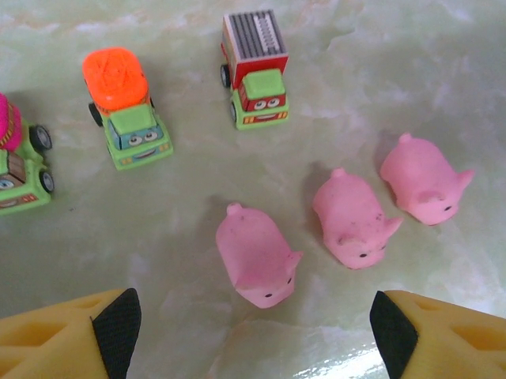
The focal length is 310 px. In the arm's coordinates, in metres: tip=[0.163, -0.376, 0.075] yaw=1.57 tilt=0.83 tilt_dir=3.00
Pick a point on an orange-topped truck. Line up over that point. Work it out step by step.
Orange-topped truck: pixel (126, 110)
Going straight down, the gripper lands at: (243, 286)
Error right in the picture ≈ -0.055 m
Error up in the picture ≈ 0.074 m
Picture right, in the arm's axes = (cos(yaw), sin(yaw)) = (cos(1.57), sin(1.57)) = (0.001, 1.000)
Picture up, in the arm's axes = (-sin(yaw), cos(yaw)) = (-1.000, 0.001)
Move = error right * picture right + error up * picture up = -0.055 * (0.001, 1.000) + 0.074 * (-1.000, 0.001) = (-0.074, -0.055) m
Target = tip + move = (0.163, -0.376) + (-0.074, -0.055) = (0.089, -0.431) m
Distance to move = sqrt((-0.074)^2 + (-0.055)^2) = 0.092 m
Lined up to begin with (within 0.02 m)? 0.092 >= 0.02, so no
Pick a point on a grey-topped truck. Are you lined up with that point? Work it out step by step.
Grey-topped truck: pixel (254, 71)
Going straight down, the gripper lands at: (243, 286)
Error right in the picture ≈ 0.002 m
Error up in the picture ≈ 0.101 m
Picture right, in the arm's axes = (cos(yaw), sin(yaw)) = (cos(1.57), sin(1.57)) = (0.001, 1.000)
Picture up, in the arm's axes = (-sin(yaw), cos(yaw)) = (-1.000, 0.001)
Move = error right * picture right + error up * picture up = 0.002 * (0.001, 1.000) + 0.101 * (-1.000, 0.001) = (-0.101, 0.002) m
Target = tip + move = (0.163, -0.376) + (-0.101, 0.002) = (0.062, -0.374) m
Distance to move = sqrt((-0.101)^2 + 0.002^2) = 0.101 m
Lined up (within 0.02 m)? 0.101 >= 0.02, so no
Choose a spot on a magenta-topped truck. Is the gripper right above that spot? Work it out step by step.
Magenta-topped truck: pixel (16, 166)
Going straight down, the gripper lands at: (243, 286)
Error right in the picture ≈ -0.100 m
Error up in the picture ≈ 0.047 m
Picture right, in the arm's axes = (cos(yaw), sin(yaw)) = (cos(1.57), sin(1.57)) = (0.001, 1.000)
Picture up, in the arm's axes = (-sin(yaw), cos(yaw)) = (-1.000, 0.001)
Move = error right * picture right + error up * picture up = -0.100 * (0.001, 1.000) + 0.047 * (-1.000, 0.001) = (-0.047, -0.100) m
Target = tip + move = (0.163, -0.376) + (-0.047, -0.100) = (0.116, -0.476) m
Distance to move = sqrt((-0.047)^2 + (-0.100)^2) = 0.110 m
Lined up (within 0.02 m)? 0.110 >= 0.02, so no
